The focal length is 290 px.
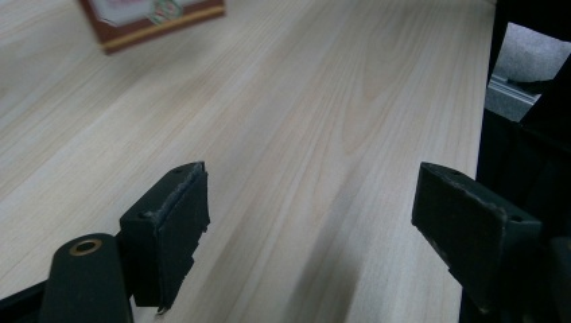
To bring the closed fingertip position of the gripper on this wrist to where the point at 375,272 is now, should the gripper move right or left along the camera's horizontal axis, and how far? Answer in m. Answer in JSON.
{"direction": "right", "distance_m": 0.028}

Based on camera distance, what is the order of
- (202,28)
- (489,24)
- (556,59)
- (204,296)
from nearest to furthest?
1. (204,296)
2. (202,28)
3. (489,24)
4. (556,59)

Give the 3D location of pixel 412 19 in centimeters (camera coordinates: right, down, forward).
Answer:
(9.7, -10.9, 22.2)

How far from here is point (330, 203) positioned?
0.137 meters

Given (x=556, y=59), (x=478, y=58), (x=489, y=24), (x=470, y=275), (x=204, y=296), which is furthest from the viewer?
(x=556, y=59)

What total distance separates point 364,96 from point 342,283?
10.7 cm

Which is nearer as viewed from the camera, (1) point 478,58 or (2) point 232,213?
(2) point 232,213

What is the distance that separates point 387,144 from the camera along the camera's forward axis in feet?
0.519

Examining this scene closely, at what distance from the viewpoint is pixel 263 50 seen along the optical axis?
0.183 metres

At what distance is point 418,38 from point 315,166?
0.139m

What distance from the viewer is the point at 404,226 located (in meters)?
0.136

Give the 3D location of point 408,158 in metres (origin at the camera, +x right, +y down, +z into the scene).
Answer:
(0.066, -0.002, 0.156)

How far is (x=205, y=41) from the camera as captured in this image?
18.1cm

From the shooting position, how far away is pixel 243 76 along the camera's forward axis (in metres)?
0.170

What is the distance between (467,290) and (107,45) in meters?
0.171

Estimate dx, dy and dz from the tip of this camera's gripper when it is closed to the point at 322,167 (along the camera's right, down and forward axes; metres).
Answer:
(0.009, -0.005, 0.032)

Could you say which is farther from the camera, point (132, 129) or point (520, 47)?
point (520, 47)

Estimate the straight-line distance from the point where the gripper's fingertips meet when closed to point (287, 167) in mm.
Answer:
32

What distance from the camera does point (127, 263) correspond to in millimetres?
63

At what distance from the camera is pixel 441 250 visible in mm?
85

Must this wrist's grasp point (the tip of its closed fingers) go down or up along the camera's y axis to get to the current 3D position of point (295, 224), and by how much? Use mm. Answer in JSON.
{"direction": "down", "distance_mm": 20}

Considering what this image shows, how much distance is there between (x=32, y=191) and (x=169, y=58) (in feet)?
0.313

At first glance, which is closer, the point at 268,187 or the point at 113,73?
the point at 268,187

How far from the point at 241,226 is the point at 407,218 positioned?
0.077 m

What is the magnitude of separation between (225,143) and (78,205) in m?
0.068

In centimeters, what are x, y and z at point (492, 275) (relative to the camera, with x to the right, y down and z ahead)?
(4.7, 2.6, 6.7)

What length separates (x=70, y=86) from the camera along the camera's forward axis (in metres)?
0.151
